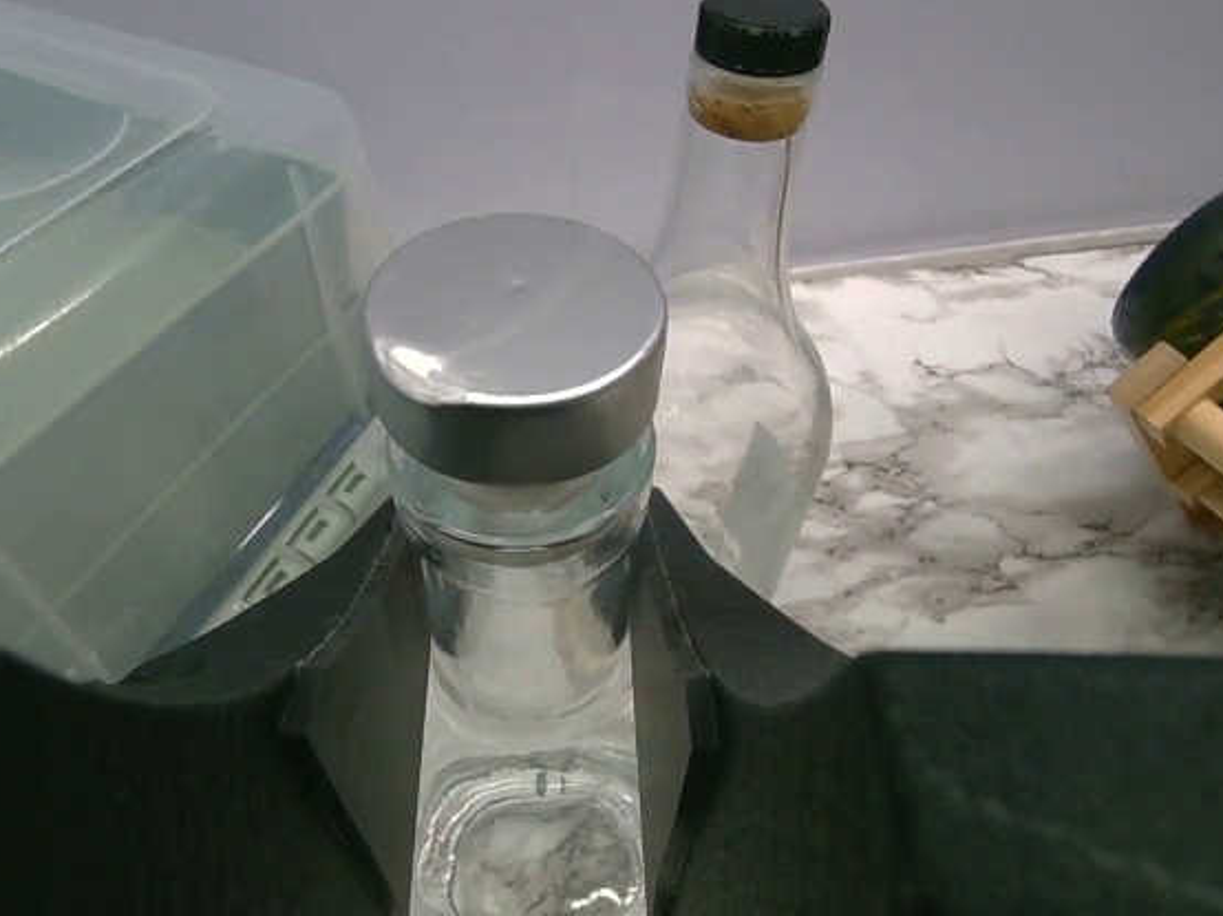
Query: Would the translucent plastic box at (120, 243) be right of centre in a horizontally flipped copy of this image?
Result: Yes
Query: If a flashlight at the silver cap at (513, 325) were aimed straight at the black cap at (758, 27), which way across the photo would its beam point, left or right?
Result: Right
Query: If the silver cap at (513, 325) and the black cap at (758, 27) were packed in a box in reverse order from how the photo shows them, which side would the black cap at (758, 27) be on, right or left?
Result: Left
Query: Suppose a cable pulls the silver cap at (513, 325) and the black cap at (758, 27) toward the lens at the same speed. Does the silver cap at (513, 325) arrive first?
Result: Yes
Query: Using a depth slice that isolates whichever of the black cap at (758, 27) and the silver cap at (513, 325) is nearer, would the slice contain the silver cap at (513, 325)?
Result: Yes
